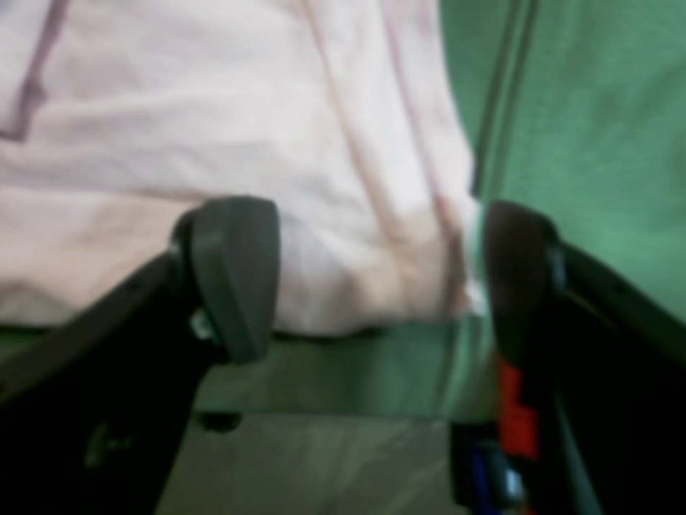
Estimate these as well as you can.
If I'm looking through this camera, how far away is the spot at 271,94?
120 millimeters
Distance of the spot at 467,184 from the lens?
123 millimeters
How distant is the spot at 190,69 from the spot at 640,212?
150 millimeters
Taking depth into account, what's the distance between the spot at 499,184 and the spot at 271,94?
77 millimeters
Estimate the camera's range to the spot at 378,388.
139 millimeters
How far is the spot at 321,192 from me, looking through this camera?
124 millimeters
